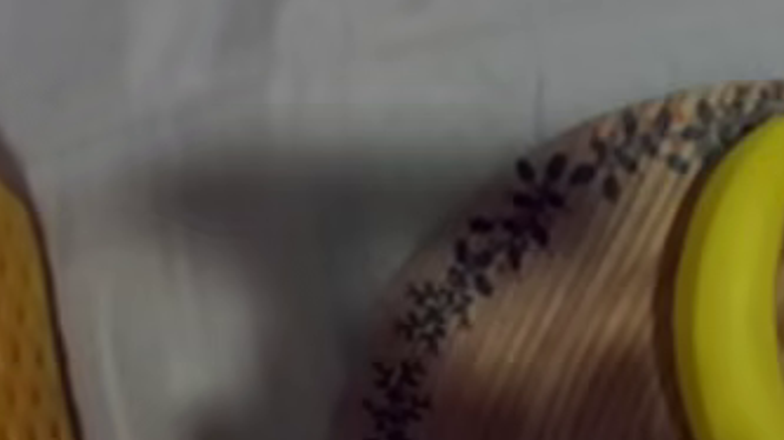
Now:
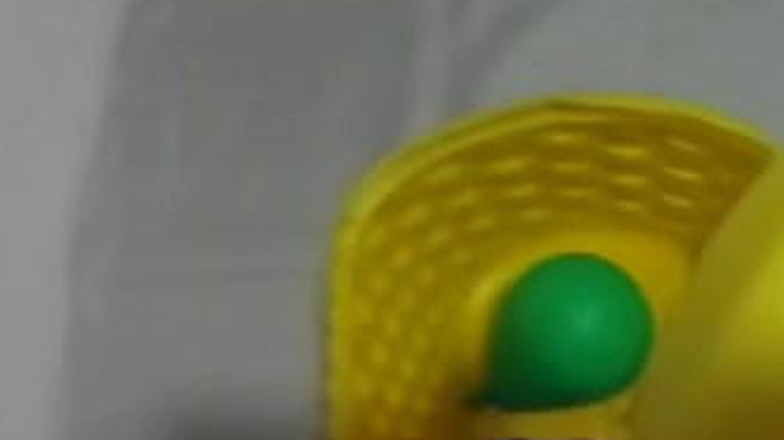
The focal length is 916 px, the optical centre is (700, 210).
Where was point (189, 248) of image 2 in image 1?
out of view
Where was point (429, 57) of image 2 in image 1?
out of view
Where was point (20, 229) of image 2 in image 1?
out of view
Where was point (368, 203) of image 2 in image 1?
out of view
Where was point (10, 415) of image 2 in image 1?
out of view
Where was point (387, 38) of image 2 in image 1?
out of view
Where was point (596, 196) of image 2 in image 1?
out of view
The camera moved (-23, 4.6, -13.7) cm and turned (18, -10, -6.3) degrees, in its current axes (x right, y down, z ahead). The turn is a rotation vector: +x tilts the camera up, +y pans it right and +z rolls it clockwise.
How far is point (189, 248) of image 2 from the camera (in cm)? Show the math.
In image 1: out of view, so can't triangulate
Estimated depth ≈ 47.7 cm
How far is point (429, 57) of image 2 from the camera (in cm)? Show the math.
In image 1: out of view, so can't triangulate
Estimated depth ≈ 51.9 cm
